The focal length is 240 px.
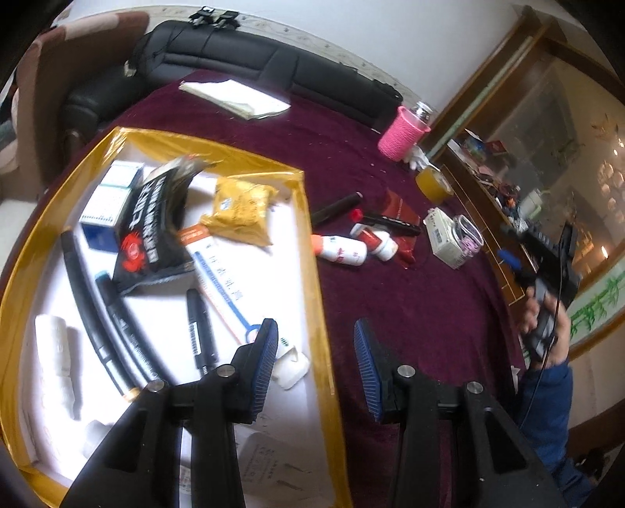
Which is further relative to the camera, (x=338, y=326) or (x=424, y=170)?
(x=424, y=170)

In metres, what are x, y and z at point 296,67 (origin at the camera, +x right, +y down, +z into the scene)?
(-0.098, -1.117, 1.014)

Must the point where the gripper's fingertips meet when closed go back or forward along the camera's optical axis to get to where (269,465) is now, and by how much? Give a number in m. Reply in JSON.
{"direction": "back", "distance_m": 0.037}

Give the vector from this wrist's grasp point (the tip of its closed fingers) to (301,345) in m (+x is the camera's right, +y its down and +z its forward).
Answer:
(-0.009, 0.026, 0.044)

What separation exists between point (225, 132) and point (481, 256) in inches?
25.75

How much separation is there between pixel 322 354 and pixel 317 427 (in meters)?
0.061

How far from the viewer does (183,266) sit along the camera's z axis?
0.134 meters

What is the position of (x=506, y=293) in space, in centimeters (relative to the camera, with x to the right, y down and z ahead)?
(90.6, 13.6, 85.7)

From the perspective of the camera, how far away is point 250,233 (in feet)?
0.648

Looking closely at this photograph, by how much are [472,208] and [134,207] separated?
1.391m

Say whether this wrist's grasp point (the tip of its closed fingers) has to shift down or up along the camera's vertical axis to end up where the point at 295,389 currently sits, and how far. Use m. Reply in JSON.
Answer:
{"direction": "down", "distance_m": 0.055}

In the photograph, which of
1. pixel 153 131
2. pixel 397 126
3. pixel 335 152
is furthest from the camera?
pixel 397 126

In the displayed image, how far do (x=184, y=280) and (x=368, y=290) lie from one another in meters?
0.185

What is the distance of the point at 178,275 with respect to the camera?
13.5 cm

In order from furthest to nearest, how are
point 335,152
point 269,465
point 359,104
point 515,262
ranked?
point 359,104
point 335,152
point 515,262
point 269,465

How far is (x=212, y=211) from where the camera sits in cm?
18.7

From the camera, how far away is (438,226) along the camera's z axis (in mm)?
388

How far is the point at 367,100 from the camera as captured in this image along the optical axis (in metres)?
1.243

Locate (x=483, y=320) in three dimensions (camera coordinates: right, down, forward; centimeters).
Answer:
(32.5, 10.6, 36.7)

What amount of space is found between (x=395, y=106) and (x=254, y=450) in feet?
5.848

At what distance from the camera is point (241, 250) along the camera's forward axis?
201 mm

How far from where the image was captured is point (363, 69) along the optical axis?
3.965 ft

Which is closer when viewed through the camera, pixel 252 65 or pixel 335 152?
pixel 335 152

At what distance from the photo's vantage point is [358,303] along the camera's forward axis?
0.786 ft

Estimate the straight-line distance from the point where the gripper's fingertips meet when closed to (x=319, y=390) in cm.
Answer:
5.1

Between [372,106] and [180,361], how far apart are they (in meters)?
1.642

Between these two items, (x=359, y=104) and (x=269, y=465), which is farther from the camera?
(x=359, y=104)
